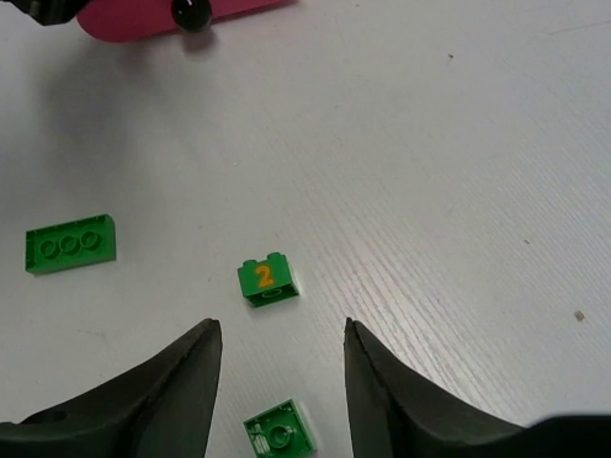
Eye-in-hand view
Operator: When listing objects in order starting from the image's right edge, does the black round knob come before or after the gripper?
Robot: After.
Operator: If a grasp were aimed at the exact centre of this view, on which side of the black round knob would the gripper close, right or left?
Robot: Right.
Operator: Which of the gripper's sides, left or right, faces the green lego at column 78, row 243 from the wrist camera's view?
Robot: Left.
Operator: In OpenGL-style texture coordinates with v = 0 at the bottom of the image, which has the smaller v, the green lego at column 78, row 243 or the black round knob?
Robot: The green lego.
